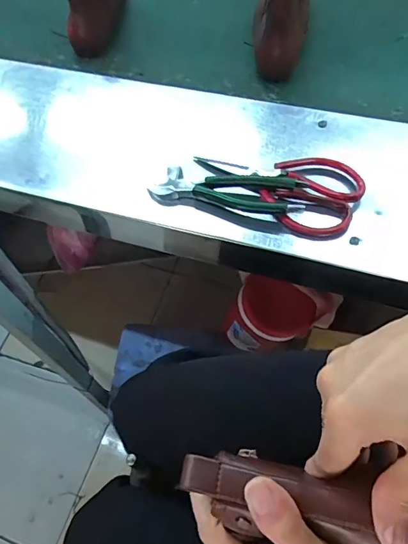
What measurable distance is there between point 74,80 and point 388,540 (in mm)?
662

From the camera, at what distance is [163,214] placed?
1.669ft

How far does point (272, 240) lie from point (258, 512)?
306 millimetres

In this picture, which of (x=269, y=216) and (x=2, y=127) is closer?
(x=269, y=216)

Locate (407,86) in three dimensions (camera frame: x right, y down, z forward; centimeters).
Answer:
(29.4, -26.8, 62.9)

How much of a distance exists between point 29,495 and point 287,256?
3.315 feet

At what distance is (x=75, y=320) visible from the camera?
134.2 cm

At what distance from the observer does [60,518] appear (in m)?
1.066

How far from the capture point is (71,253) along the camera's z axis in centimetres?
104.8

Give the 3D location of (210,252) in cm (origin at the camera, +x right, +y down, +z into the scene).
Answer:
(0.7, -2.3, 51.0)

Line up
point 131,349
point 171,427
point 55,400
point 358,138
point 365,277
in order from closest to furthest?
point 171,427
point 365,277
point 358,138
point 131,349
point 55,400

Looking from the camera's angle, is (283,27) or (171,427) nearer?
(171,427)

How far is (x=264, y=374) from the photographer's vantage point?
0.424 m

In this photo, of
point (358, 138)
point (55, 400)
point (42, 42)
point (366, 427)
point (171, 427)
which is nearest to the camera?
point (366, 427)

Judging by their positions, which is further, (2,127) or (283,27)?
(2,127)

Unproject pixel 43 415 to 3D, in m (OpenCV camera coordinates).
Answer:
(-0.441, 0.392, 1.195)

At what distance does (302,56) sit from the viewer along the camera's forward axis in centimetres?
61.9

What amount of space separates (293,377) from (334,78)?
44.5cm

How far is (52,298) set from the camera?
4.340 ft

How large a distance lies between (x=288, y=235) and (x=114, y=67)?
0.428 meters

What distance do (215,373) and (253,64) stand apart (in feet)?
1.657

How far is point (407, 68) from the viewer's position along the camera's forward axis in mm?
663

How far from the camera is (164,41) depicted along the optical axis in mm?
724
